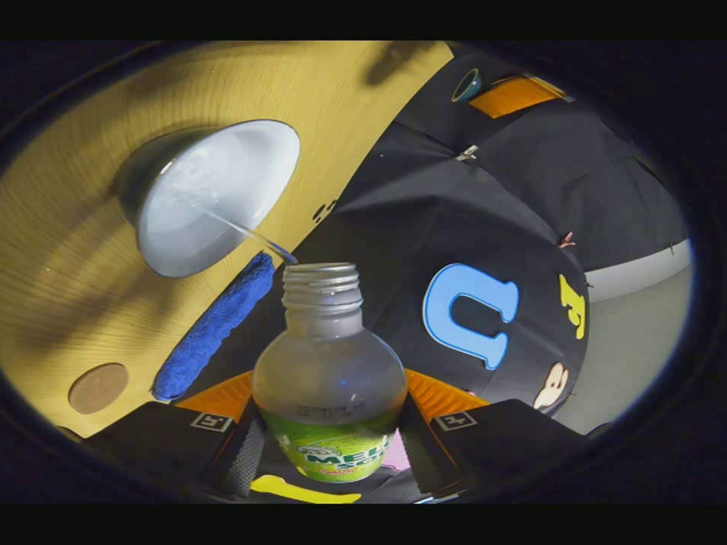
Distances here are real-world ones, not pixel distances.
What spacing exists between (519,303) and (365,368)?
67.5cm

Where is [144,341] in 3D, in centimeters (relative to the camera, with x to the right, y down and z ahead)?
(-19.6, 6.7, 15.0)

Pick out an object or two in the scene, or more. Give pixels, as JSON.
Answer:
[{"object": "teacup", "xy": [209, 197]}]

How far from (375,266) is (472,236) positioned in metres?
0.291

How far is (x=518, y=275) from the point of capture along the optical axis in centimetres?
61.1

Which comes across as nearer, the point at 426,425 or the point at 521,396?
the point at 426,425

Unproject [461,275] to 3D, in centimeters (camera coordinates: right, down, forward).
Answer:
(25.3, 0.4, 60.5)

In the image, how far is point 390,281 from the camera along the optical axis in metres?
0.600

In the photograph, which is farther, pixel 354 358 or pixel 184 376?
pixel 184 376

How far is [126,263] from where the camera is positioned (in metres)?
0.095

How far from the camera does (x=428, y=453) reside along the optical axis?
6.5 centimetres

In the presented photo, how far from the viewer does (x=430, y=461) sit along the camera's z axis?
0.060m

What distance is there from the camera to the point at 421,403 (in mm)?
93

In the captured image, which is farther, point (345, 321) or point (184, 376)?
point (184, 376)

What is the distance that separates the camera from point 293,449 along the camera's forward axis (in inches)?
3.30

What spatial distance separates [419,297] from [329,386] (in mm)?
536

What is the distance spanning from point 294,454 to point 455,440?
7.8cm

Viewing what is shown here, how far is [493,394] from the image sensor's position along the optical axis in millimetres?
500
